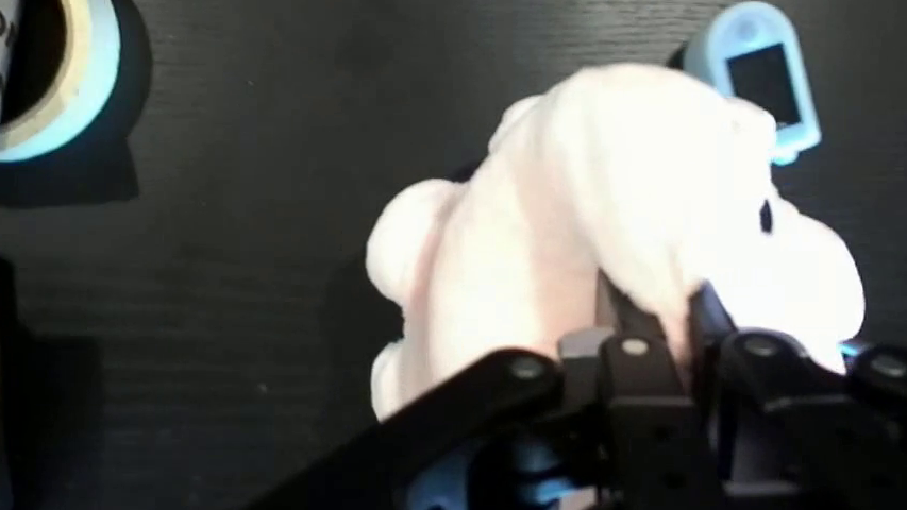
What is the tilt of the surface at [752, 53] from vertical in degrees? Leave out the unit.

89

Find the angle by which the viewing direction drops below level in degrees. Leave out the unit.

84

